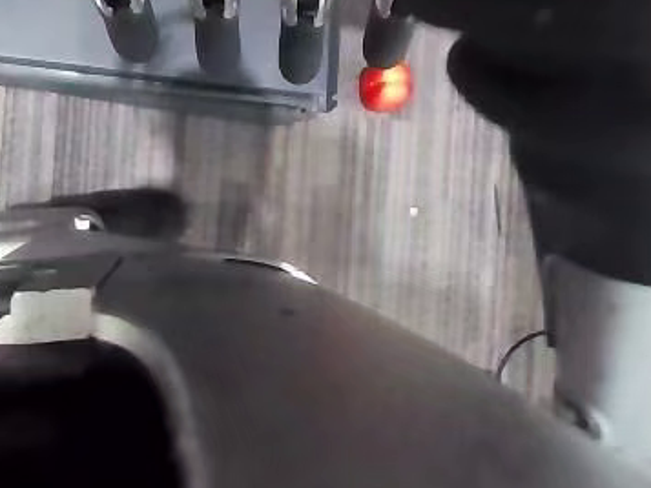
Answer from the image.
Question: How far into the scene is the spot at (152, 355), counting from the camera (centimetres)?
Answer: 12.0 centimetres

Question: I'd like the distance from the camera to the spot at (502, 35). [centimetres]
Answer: 6.7 centimetres

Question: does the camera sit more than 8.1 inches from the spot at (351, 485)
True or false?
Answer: false

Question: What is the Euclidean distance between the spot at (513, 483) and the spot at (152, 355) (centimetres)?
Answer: 7.3 centimetres

